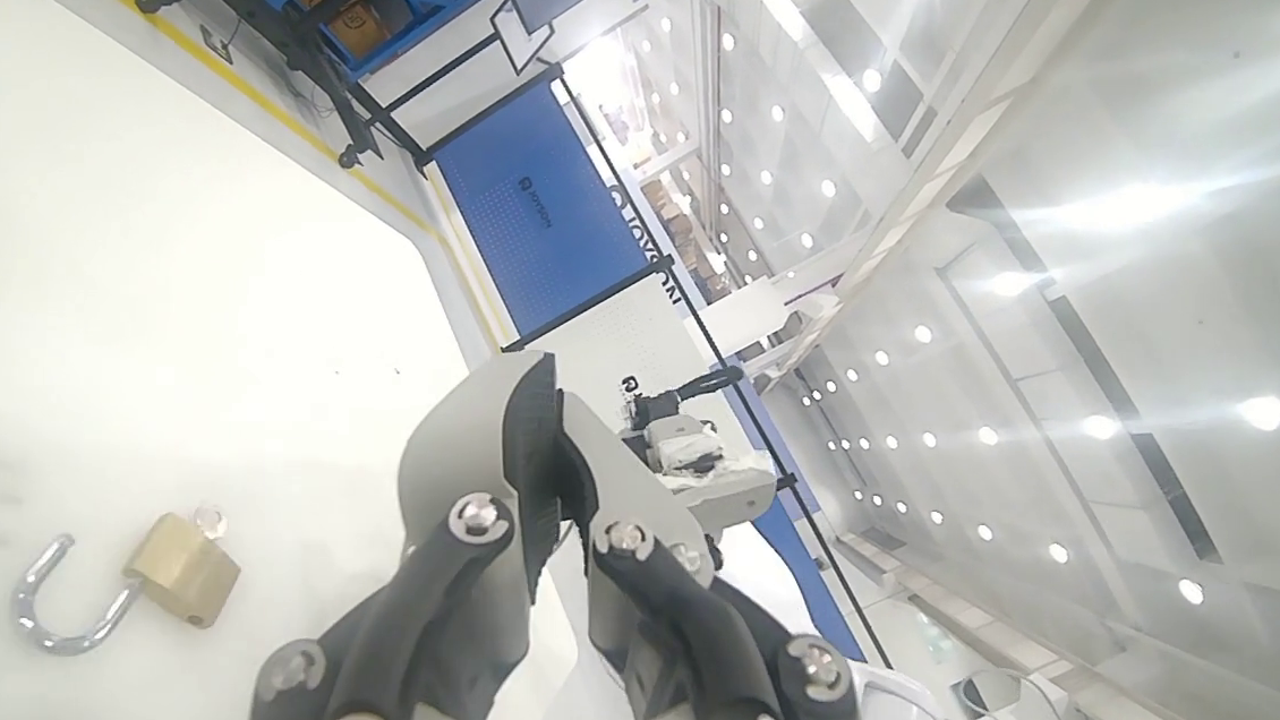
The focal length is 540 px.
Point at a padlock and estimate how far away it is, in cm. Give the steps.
Location: (180, 566)
Edges: (145, 537), (227, 596)
Size in pixels = √((227 − 145)² + (596 − 537)²) = 101 px
True size ≈ 4.7 cm
Distance from the camera = focal length × true size ÷ size in pixels = 540 × 4.7 ÷ 101 = 25.1 cm
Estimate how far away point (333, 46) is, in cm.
272.6
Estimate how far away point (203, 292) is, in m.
0.342
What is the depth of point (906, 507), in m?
7.844
